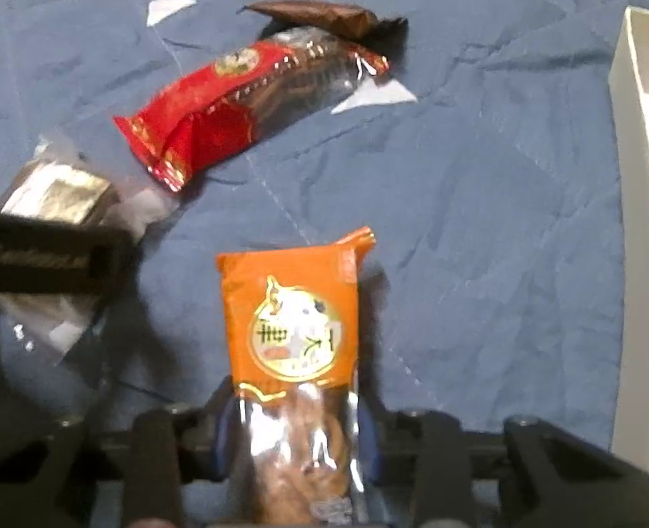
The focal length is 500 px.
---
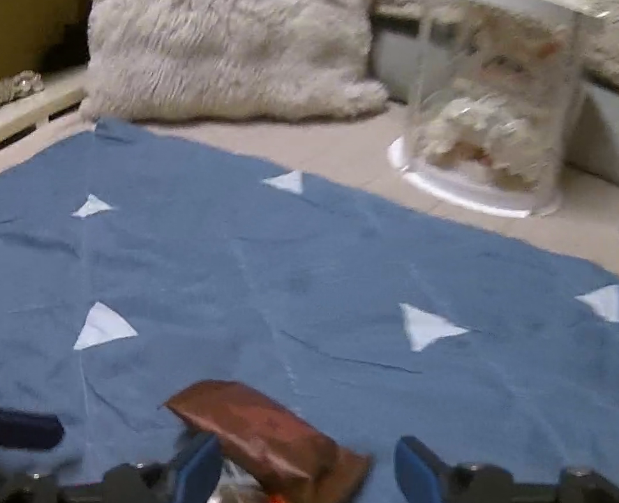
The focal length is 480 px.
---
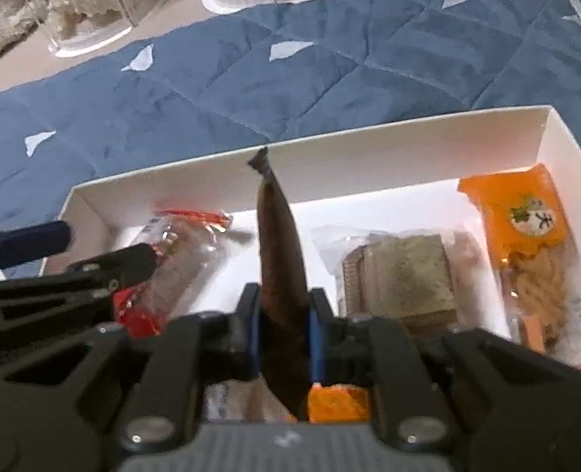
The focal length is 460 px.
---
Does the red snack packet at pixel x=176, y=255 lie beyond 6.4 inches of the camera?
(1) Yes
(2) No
1

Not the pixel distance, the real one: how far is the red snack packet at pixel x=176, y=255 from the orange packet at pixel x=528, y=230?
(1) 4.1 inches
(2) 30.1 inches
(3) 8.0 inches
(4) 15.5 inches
3

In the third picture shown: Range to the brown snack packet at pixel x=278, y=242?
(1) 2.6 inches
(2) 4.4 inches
2

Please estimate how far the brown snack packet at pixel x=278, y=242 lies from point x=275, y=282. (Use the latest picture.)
0.4 inches

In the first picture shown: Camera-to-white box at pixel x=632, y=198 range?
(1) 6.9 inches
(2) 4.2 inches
1

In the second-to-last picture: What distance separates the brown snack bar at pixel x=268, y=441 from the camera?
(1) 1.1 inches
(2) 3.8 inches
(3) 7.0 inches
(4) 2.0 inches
3

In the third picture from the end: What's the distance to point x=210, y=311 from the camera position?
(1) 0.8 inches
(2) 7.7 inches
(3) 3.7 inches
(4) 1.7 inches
2

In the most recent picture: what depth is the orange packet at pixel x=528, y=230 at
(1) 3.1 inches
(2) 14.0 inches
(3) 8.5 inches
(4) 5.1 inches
3

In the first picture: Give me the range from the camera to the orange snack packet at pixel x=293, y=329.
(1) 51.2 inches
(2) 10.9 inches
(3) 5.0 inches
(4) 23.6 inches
3

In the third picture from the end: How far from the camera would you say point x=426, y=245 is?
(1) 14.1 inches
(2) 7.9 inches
2

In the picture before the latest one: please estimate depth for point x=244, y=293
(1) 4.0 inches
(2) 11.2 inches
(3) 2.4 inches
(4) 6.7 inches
2

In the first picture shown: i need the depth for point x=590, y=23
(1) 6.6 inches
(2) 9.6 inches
2

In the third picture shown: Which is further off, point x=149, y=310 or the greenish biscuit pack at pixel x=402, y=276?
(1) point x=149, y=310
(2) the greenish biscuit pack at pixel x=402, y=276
1

